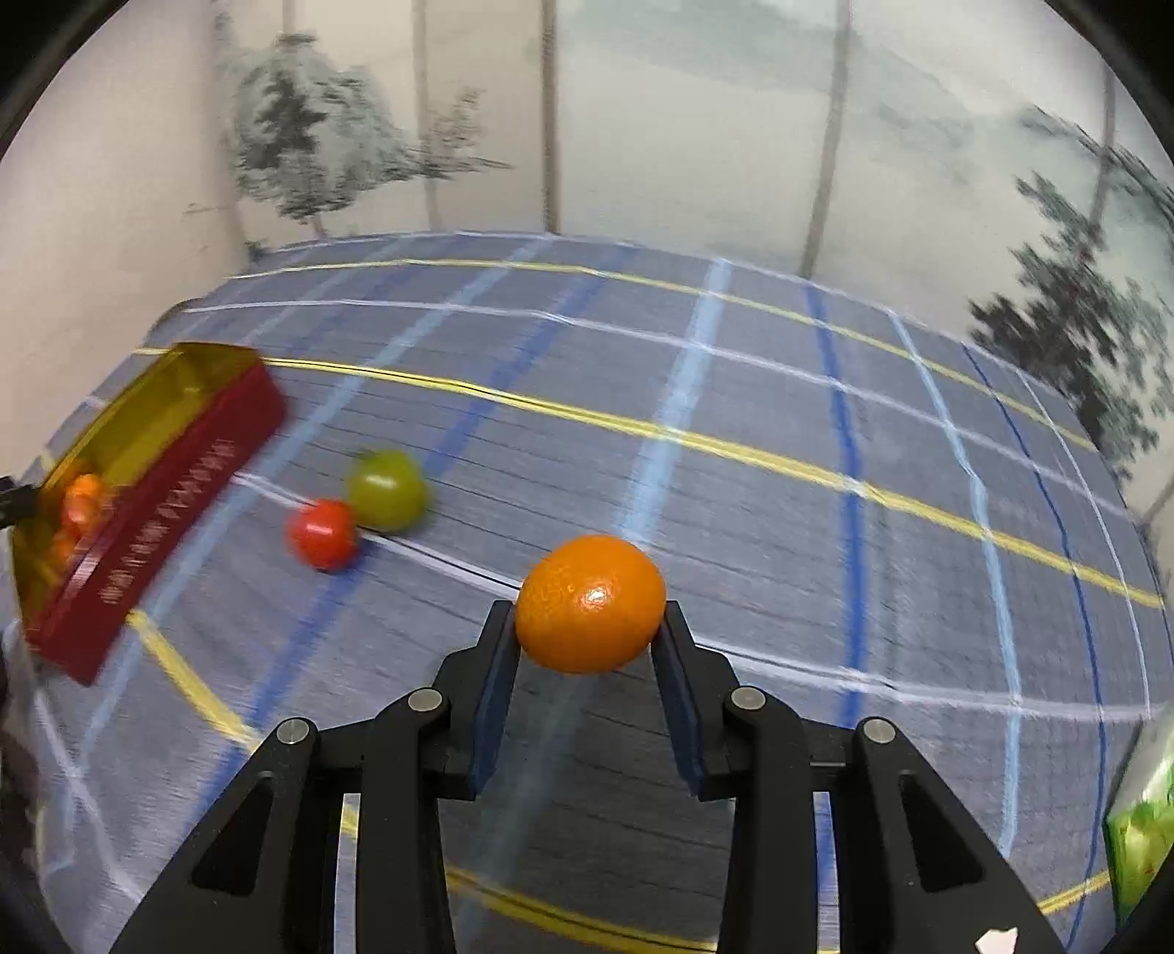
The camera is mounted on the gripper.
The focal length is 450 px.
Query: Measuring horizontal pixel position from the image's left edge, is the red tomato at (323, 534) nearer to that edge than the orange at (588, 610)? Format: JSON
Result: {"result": "yes"}
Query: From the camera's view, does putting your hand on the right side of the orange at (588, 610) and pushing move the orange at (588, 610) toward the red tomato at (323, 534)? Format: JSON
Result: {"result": "yes"}
